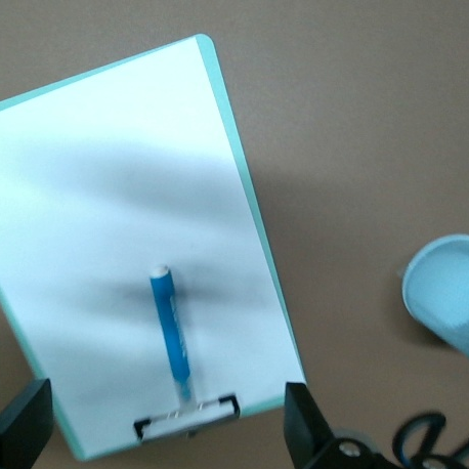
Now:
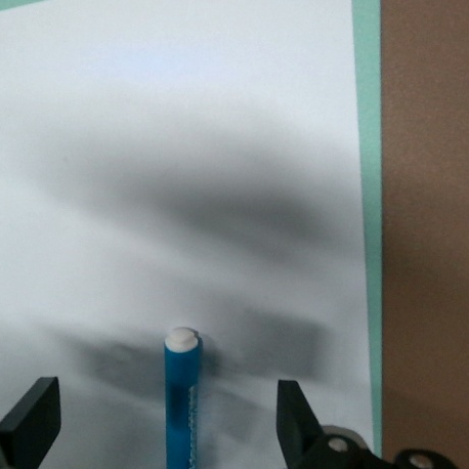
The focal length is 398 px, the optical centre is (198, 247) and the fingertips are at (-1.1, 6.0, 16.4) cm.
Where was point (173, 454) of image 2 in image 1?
[169, 339]
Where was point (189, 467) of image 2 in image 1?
[181, 347]
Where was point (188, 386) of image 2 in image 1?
[168, 297]
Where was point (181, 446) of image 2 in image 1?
[173, 334]
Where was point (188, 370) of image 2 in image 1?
[166, 287]
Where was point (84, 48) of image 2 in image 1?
[65, 118]
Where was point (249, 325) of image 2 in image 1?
[195, 257]
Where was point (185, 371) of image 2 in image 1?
[165, 288]
